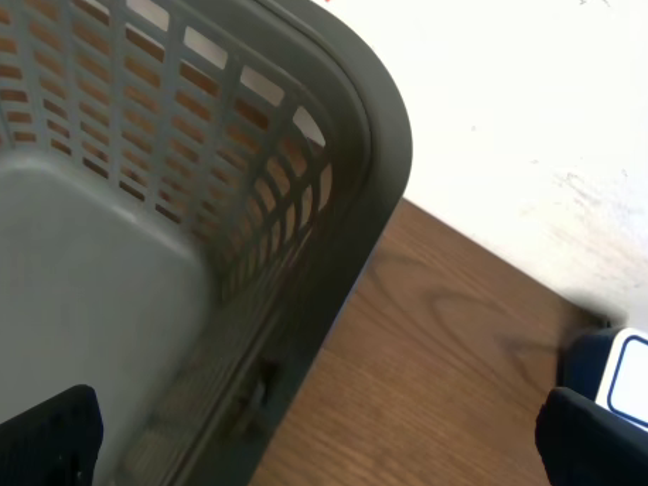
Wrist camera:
- If we only count the gripper's forward direction, how far is the grey plastic lattice basket @ <354, 123> from the fingertips, in centimetres? A rough figure will do.
- 14 centimetres
- I'm the arm. In my wrist camera, how far is the grey plastic lattice basket @ <354, 123> above or below where I'm pointing, in centimetres? A rough figure will do.
- 3 centimetres up
- side-to-side offset of the grey plastic lattice basket @ <354, 123> from fingertips
(Unit: centimetres) A rough figure will do.
- 2 centimetres to the right
